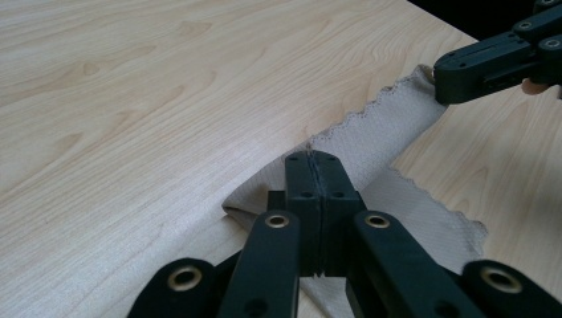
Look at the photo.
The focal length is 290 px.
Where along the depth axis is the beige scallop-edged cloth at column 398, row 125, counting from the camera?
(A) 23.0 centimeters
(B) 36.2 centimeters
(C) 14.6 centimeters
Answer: (C)
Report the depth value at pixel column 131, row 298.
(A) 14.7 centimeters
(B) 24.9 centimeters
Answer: (A)
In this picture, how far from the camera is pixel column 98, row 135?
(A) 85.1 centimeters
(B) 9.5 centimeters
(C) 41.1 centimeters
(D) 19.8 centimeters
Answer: (D)
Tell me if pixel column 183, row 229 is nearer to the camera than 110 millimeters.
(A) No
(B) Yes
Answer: (A)
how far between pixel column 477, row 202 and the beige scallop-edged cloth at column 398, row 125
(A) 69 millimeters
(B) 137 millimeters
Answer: (B)
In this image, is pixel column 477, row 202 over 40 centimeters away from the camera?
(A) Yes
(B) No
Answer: (B)
